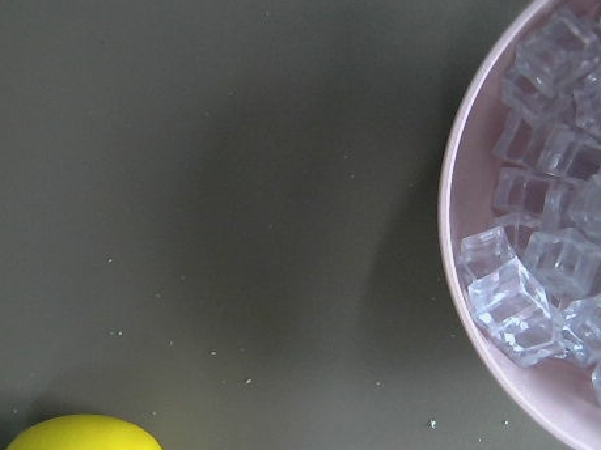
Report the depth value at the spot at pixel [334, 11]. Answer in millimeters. Estimated at 313 mm.
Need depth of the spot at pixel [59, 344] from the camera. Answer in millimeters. Roughly 327 mm from the viewpoint.
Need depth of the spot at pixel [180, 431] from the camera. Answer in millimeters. 327 mm from the camera.
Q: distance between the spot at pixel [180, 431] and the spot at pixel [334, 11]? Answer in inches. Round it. I get 9 in.
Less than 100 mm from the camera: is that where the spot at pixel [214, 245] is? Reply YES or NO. NO
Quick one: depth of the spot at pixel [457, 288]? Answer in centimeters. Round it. About 22 cm from the camera.
